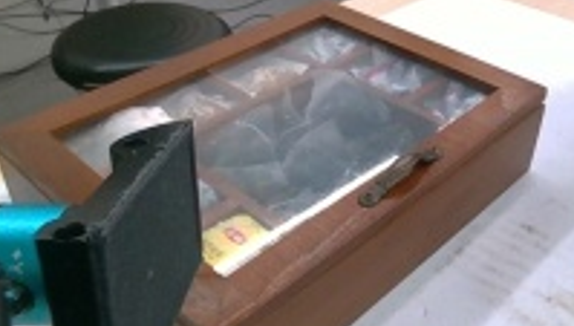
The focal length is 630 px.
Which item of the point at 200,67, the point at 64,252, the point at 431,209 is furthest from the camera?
the point at 200,67

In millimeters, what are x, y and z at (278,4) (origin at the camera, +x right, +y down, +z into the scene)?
(-28, -617, 2430)

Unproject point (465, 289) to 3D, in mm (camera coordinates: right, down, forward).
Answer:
(95, 67, 324)

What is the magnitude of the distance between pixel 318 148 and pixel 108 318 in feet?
0.89

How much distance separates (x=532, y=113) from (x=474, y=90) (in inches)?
1.59

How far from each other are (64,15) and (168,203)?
237.9cm

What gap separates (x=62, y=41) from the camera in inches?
43.55

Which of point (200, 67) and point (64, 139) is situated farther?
point (200, 67)

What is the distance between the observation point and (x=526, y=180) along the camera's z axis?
398 mm

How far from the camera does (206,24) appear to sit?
1160mm

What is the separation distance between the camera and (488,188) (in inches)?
14.35

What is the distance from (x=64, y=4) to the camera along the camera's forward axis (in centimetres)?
237.9

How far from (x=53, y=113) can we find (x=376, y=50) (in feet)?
0.71

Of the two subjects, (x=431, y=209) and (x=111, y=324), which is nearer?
(x=111, y=324)

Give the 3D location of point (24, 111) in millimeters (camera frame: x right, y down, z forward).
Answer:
(-724, -146, 1801)

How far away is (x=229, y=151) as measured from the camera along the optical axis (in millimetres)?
343

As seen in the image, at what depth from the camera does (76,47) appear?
108.4 centimetres

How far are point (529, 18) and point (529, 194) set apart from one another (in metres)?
0.30

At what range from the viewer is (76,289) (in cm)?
7.4

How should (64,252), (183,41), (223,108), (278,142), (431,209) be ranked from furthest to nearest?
(183,41), (223,108), (278,142), (431,209), (64,252)

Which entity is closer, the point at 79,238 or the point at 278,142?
the point at 79,238

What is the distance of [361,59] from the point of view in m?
0.43

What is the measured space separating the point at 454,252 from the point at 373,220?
8.6 centimetres
